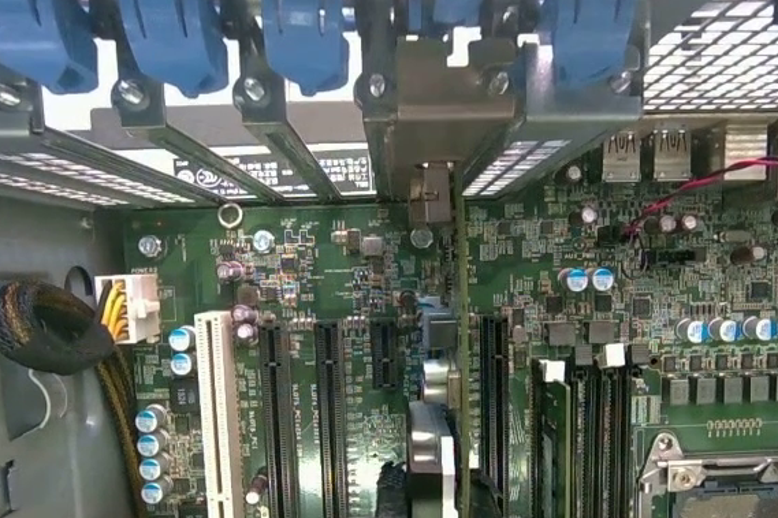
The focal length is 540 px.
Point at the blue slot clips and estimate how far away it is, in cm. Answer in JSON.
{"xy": [305, 33], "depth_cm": 7.6}
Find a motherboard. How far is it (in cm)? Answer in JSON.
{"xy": [326, 272], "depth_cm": 20.0}
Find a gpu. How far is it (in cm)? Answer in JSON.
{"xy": [431, 476], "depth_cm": 13.0}
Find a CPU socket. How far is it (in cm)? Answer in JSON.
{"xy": [734, 511], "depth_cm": 21.1}
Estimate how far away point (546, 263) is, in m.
0.201
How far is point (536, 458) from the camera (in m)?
0.207
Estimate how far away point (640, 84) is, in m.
0.092
